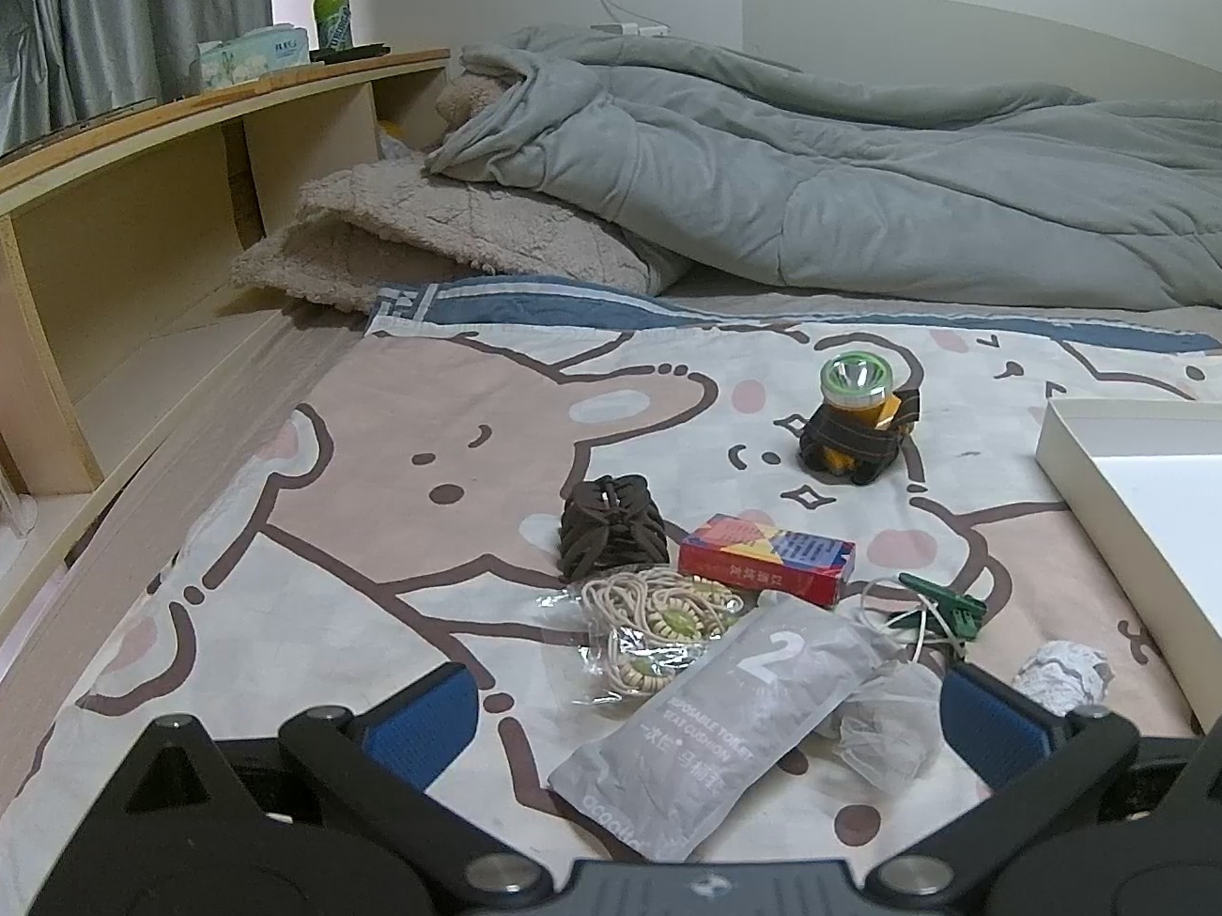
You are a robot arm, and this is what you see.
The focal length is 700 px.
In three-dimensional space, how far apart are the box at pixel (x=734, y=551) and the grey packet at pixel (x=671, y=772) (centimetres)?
14.2
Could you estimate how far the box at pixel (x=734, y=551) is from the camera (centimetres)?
37.8
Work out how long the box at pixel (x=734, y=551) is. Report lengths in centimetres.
9.1
